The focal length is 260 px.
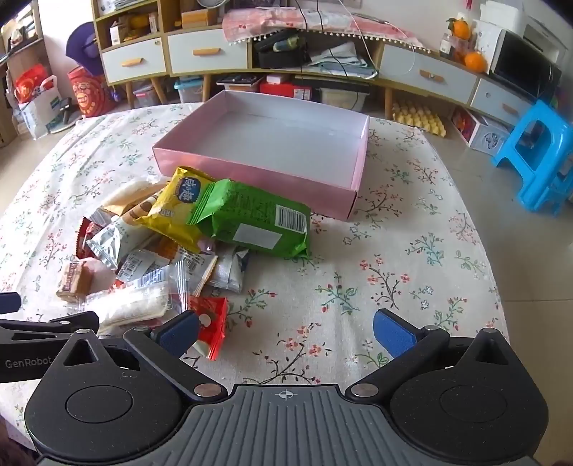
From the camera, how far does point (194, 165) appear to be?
0.278m

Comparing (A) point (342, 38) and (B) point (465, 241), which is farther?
(A) point (342, 38)

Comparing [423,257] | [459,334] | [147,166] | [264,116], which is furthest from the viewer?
[264,116]

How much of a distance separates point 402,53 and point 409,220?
92.6 cm

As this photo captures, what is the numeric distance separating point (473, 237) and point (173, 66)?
123.2cm

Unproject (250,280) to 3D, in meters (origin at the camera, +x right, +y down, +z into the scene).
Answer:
(-0.033, 0.029, 0.233)

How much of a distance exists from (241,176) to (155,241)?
11.1cm

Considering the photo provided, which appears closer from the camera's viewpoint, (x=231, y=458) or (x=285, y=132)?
(x=231, y=458)

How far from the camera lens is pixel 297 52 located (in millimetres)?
848

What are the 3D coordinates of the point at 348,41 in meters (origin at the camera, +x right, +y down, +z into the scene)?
(0.247, -0.835, 0.827)

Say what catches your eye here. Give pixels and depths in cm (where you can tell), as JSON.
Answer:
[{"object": "green pack", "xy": [256, 220], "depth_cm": 20.9}, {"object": "blue stool", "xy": [533, 158]}, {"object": "empty pink box", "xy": [251, 176], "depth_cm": 26.8}, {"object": "red pack", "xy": [211, 323], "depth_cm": 19.2}, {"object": "table", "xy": [412, 269], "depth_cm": 24.7}, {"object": "small brown cracker pack", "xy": [75, 281], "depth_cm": 19.5}]

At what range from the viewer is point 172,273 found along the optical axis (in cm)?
19.3

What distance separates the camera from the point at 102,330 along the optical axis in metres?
0.171

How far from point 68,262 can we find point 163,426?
29.3cm

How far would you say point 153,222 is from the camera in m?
0.203

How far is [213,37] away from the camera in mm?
795

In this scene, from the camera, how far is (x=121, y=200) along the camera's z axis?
0.242 metres

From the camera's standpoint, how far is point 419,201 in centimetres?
30.8
